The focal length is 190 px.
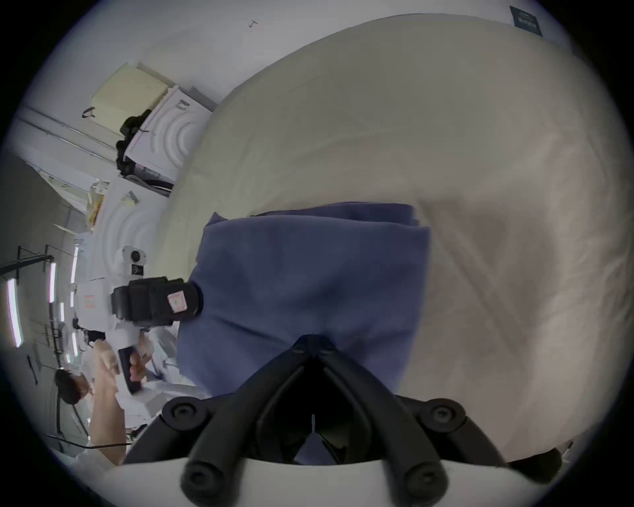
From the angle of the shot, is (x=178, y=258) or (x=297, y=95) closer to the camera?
(x=297, y=95)

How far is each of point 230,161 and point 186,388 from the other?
2.747ft

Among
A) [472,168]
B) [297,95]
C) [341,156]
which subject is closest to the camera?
[472,168]

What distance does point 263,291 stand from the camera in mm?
127

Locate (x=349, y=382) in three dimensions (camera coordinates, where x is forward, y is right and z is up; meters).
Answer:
(0.061, 0.013, -0.050)

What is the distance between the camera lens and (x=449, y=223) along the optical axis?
0.359ft

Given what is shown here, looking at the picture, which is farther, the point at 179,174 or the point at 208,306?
the point at 179,174

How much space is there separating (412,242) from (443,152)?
0.09 meters

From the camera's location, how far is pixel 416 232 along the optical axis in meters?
0.11

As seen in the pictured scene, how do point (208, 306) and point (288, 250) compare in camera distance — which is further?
point (208, 306)

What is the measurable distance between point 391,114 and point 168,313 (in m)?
0.31

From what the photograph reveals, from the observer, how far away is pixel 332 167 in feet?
0.57

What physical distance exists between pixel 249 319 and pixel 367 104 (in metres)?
0.26

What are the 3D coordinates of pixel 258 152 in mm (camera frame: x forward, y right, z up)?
(264, -95, 163)

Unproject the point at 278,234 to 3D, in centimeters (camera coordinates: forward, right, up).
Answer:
(12.5, -2.6, 1.3)

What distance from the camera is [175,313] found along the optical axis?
151mm

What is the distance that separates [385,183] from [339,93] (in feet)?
0.60

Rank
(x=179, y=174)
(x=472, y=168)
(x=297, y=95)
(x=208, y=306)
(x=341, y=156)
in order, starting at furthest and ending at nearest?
1. (x=179, y=174)
2. (x=297, y=95)
3. (x=341, y=156)
4. (x=208, y=306)
5. (x=472, y=168)

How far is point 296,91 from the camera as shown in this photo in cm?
27.7

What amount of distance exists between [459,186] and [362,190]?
0.265 ft

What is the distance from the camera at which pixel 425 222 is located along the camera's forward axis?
0.12 metres

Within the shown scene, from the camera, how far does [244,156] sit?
28.8 cm

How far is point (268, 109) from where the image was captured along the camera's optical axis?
1.029 ft
